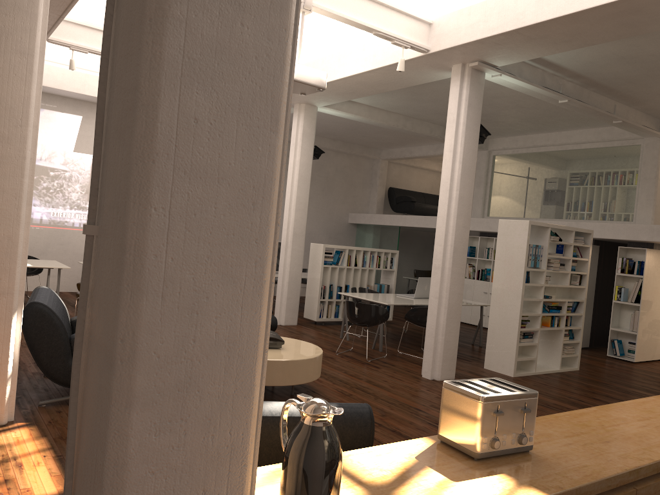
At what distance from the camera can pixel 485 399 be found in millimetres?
2548

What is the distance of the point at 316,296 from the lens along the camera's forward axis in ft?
43.7

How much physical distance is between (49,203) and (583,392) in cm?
1291

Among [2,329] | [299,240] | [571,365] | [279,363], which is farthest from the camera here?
[299,240]

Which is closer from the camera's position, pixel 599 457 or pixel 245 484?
pixel 245 484

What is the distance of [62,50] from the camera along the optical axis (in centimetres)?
1447

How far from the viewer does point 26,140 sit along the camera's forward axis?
5.42 meters

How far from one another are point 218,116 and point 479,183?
15.9 m

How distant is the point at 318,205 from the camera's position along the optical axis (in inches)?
762

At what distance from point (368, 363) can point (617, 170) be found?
8.13 metres

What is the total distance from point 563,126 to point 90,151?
1205cm

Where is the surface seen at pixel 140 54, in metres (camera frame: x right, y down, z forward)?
(-0.46, -0.47, 1.38)

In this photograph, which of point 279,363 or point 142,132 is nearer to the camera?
point 142,132

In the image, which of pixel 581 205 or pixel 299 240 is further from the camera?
pixel 581 205

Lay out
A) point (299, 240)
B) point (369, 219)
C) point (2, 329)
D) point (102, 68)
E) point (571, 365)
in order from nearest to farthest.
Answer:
1. point (102, 68)
2. point (2, 329)
3. point (571, 365)
4. point (299, 240)
5. point (369, 219)

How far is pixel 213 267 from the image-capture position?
4.87 ft

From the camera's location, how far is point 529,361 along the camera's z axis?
1028 cm

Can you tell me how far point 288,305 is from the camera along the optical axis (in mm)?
12899

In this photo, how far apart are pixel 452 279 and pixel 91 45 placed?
7586 millimetres

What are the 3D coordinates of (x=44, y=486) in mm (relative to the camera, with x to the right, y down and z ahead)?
(-2178, 1823, 4364)

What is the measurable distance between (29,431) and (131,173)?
5.04m

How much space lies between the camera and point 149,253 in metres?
1.38

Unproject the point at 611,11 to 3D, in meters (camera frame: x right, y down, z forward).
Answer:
(3.25, -2.72, 6.58)
